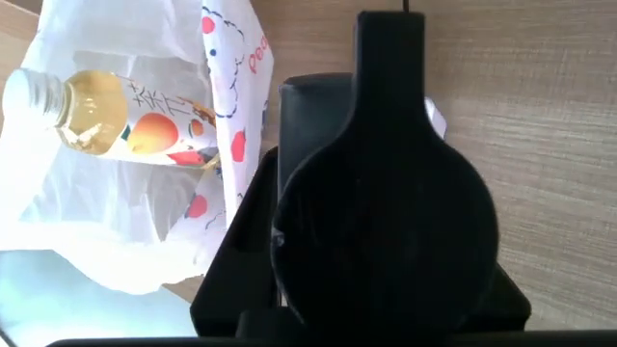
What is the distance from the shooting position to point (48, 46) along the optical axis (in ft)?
0.775

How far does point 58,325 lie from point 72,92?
2128 millimetres

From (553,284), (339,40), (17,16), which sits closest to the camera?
(553,284)

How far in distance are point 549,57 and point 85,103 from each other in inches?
12.78

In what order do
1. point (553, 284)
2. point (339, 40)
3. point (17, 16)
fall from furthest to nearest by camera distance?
1. point (17, 16)
2. point (339, 40)
3. point (553, 284)

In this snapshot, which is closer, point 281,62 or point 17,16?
point 281,62

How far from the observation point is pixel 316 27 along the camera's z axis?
316 mm

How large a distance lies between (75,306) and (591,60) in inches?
85.92

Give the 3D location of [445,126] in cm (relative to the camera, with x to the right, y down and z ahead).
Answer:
(10.6, -3.5, 24.5)

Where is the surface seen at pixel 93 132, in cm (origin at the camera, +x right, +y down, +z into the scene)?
(-15.9, -2.9, 23.0)

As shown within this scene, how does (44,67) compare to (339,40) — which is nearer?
(44,67)

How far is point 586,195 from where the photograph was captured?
0.201 metres

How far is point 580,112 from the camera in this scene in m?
0.207

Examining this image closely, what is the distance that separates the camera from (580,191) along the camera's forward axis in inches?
7.98

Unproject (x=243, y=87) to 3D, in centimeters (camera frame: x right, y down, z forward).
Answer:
(-5.1, -6.5, 24.3)

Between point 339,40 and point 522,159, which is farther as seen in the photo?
point 339,40

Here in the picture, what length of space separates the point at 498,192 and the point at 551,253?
49 mm

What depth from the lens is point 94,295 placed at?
1.591 metres

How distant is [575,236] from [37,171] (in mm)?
418

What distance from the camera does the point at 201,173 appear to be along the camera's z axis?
357 millimetres

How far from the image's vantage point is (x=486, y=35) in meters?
0.240

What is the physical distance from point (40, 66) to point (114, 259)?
17.3cm

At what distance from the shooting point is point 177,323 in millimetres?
1305
